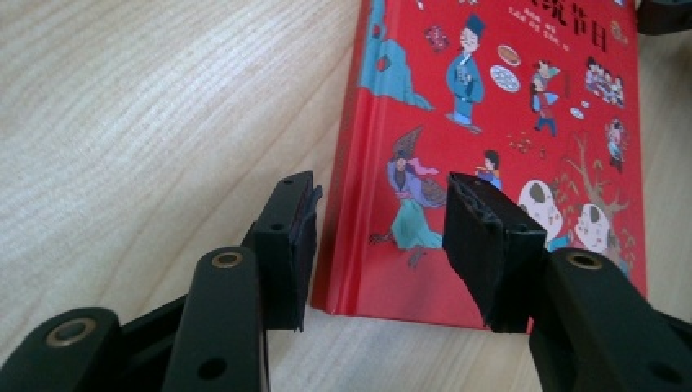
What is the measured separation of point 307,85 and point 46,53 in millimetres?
69

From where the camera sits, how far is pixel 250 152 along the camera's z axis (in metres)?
0.107

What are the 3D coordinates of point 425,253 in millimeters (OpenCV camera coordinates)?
(25, 18, 111)

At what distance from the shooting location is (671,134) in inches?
9.36

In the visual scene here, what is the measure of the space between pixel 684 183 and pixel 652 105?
5.8cm

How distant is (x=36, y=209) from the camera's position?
0.082 meters

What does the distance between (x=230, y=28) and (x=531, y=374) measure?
0.175 meters

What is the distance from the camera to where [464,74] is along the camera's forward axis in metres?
0.138

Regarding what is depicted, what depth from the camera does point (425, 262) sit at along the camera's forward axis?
113 mm

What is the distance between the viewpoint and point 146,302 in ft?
0.295

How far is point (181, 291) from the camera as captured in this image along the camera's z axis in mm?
94

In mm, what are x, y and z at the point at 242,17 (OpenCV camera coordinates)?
(-33, -57, 112)

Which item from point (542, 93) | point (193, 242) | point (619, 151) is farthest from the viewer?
point (619, 151)

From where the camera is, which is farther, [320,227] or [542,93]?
[542,93]

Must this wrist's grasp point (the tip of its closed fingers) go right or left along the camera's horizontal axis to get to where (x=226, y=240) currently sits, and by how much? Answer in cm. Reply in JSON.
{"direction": "left", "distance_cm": 4.4}

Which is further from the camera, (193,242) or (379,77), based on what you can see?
(379,77)

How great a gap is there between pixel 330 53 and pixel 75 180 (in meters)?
0.086

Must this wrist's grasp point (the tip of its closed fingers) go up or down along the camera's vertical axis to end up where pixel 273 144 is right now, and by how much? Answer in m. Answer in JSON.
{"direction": "up", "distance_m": 0.018}

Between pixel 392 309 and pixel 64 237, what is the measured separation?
8.9 cm

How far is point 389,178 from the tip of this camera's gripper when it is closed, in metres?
0.009

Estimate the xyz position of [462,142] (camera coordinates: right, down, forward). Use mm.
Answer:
(44, -20, 132)

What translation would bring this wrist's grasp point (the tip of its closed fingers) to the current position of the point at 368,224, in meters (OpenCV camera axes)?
(-0.003, 0.007, -0.002)

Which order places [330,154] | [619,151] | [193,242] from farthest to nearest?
[619,151]
[330,154]
[193,242]

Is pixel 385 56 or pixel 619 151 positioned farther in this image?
pixel 619 151

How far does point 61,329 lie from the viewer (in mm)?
54

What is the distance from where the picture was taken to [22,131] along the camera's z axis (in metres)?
0.083
